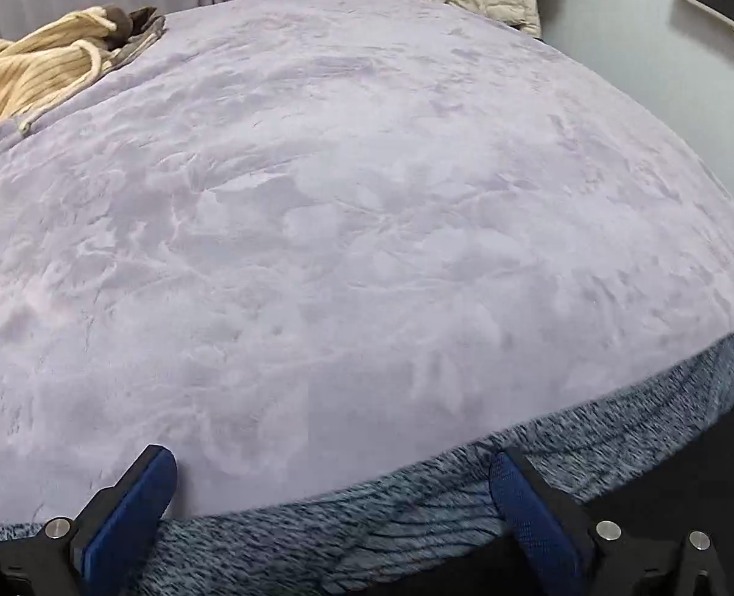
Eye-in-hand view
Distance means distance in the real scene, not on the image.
Question: Can you estimate how far the point at x=7, y=312 is from the point at x=309, y=450?
Answer: 20.3 cm

Question: Give the depth of the point at x=309, y=450 relative to the camera.
Answer: 11.3 cm

Question: Compute the depth of the point at x=123, y=108 in camera coordinates.
Answer: 28.3 cm

